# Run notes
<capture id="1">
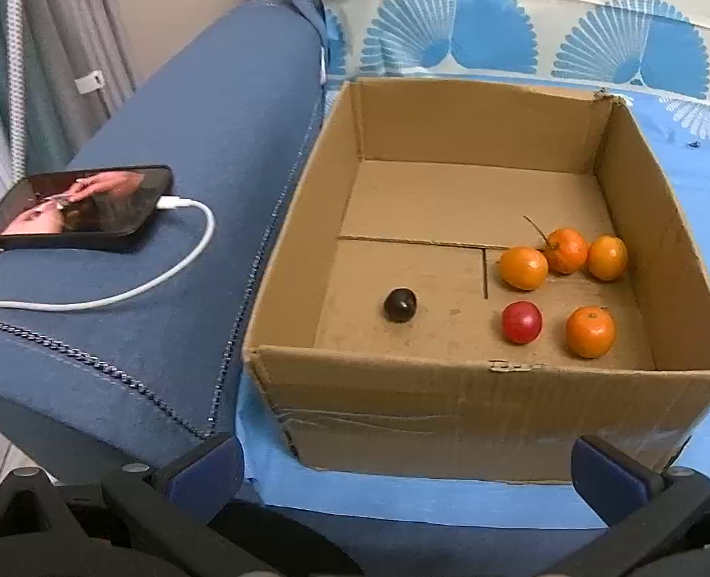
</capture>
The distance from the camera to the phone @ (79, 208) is 317 millimeters.
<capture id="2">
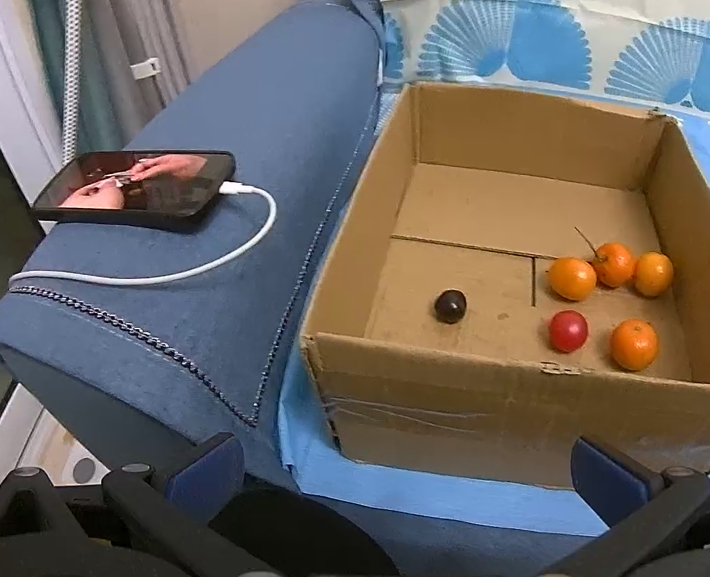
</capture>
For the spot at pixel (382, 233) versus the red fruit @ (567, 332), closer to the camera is the red fruit @ (567, 332).
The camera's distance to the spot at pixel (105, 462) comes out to 366 millimeters.
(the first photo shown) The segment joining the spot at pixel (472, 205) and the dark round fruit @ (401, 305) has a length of 160 millimeters.
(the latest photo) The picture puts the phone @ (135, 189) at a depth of 332 millimeters.
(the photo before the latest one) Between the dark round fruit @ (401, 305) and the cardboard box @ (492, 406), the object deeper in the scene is the dark round fruit.
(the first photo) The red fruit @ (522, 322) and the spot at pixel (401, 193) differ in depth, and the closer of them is the red fruit @ (522, 322).
